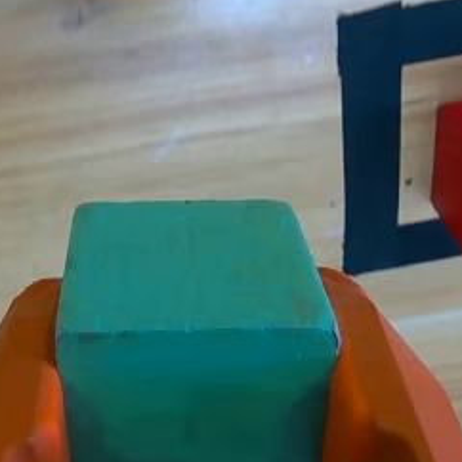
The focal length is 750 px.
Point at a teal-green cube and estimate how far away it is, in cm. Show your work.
Pixel: (197, 338)
Endpoints: (56, 351), (338, 346)
Size in pixels = √((338 - 56)² + (351 - 346)²) = 282 px
Actual size ≈ 4.0 cm
Distance from the camera = focal length × actual size / size in pixels = 750 × 4.0 / 282 = 10.6 cm
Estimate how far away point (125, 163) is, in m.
0.261
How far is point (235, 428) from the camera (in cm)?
11.6
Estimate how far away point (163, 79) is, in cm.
24.4
